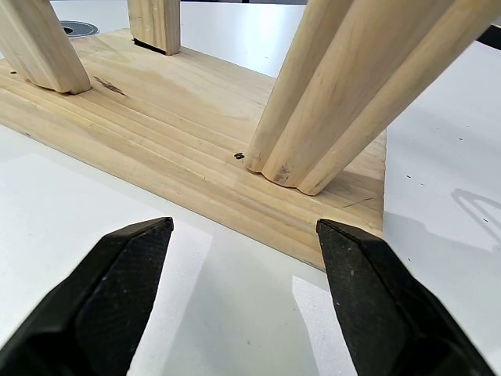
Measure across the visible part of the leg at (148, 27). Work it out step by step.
True size ≈ 4.5 cm
Endpoints: (131, 27), (179, 27)
Apparent size = 179 - 131 = 48 px
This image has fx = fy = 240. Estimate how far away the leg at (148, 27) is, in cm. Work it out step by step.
Depth = focal length * true size / apparent size = 240 * 4.5 / 48 = 22.5 cm
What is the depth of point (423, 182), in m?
0.178
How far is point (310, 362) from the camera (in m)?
0.092
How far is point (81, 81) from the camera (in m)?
0.144
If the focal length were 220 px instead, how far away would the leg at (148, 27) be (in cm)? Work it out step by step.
Depth = focal length * true size / apparent size = 220 * 4.5 / 48 = 20.6 cm
